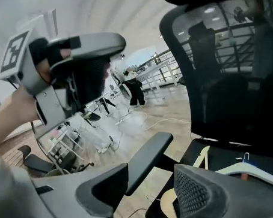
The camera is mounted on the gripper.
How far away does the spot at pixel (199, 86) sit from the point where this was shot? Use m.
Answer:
Close to 0.259 m.
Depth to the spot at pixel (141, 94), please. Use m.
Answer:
2.550 m or so.
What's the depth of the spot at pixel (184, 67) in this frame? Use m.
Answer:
About 0.276 m.
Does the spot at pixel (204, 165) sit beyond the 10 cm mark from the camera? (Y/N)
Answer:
Y.
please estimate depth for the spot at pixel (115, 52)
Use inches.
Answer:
Roughly 5.1 in from the viewpoint.
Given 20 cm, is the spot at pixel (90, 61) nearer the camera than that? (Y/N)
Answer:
Y.
